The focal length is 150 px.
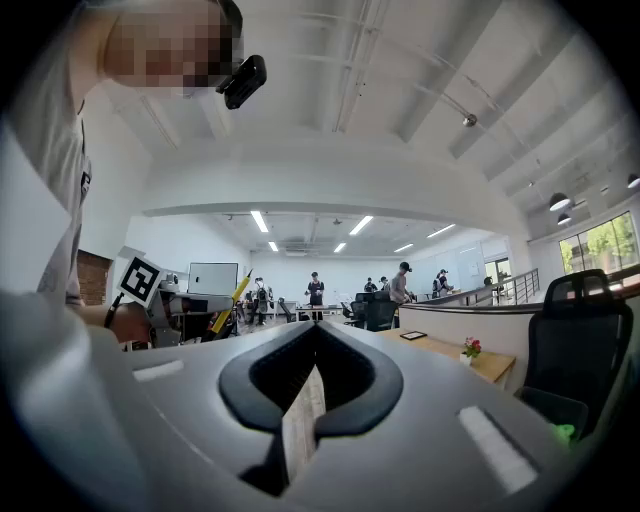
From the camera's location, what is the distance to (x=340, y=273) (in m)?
5.04

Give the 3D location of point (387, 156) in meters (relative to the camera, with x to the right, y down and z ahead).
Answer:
(1.052, -1.464, 1.965)

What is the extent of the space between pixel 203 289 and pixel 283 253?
2856 mm

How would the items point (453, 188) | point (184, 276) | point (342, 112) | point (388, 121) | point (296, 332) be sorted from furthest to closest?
point (184, 276)
point (453, 188)
point (388, 121)
point (342, 112)
point (296, 332)

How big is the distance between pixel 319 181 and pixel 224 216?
308.8 centimetres

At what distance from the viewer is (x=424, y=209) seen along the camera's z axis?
1.81 m

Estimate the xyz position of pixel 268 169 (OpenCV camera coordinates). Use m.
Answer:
(-0.617, -1.011, 1.661)

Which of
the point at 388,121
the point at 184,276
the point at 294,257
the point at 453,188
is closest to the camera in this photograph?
the point at 388,121

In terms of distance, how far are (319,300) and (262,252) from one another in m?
2.52

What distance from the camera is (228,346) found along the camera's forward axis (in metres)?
0.07

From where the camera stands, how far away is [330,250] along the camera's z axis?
5.13 m

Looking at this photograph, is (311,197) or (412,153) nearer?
(311,197)

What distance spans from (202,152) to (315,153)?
166.0cm

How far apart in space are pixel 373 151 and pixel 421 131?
43.33 inches

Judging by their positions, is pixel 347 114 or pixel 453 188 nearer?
pixel 347 114

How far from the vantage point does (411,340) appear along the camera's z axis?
3.466 feet

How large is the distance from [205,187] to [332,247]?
4.13 metres

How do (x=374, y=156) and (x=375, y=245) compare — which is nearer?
(x=374, y=156)

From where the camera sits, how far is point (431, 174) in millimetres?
2037

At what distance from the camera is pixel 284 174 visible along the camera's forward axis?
166.7 cm

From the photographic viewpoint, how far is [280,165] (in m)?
1.70

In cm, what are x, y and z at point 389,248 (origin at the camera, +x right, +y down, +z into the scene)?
(255.1, -12.2, 513.8)

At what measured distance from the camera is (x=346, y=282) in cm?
499.2
